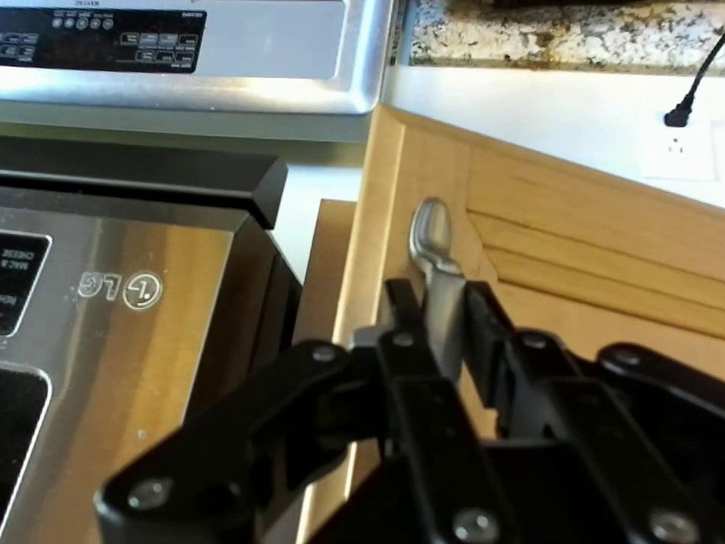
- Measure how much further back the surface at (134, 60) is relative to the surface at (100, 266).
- Just about 395 mm.
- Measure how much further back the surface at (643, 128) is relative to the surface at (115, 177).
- Just about 421 mm.
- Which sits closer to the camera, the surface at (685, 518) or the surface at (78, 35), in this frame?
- Looks like the surface at (685, 518).
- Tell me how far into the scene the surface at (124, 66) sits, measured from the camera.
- 639 mm, roughly.
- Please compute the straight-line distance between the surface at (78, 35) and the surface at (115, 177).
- Around 506 mm.
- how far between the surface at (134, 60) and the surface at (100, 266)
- 488 mm or so.
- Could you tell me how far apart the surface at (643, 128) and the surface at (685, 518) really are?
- Estimated: 721 mm.
